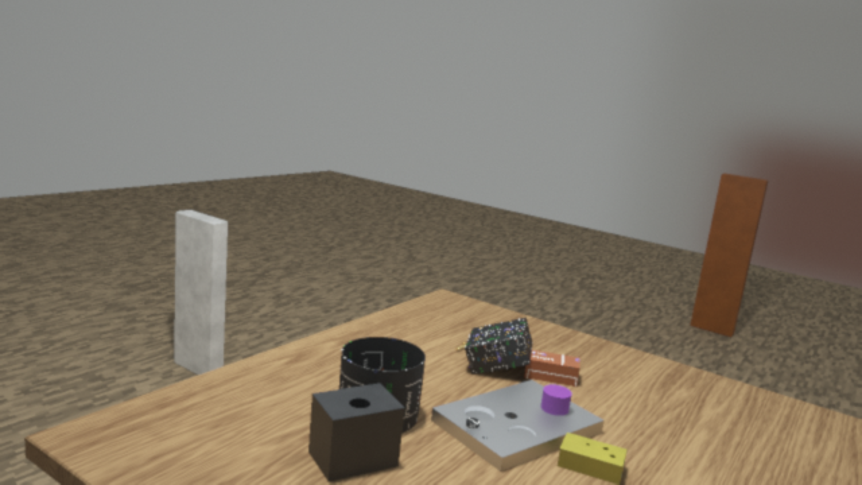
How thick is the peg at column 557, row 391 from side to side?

0.040 meters

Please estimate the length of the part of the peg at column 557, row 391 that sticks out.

0.027 meters

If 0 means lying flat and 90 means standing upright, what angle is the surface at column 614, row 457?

3 deg

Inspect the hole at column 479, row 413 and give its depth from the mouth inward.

0.007 meters

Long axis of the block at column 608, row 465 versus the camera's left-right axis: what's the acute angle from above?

22 deg

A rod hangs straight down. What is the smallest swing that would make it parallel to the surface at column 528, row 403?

90 deg

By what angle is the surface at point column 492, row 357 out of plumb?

0 deg

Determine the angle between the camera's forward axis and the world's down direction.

76 deg

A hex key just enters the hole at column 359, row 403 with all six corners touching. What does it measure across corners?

0.025 meters

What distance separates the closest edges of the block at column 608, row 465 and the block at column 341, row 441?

0.202 meters

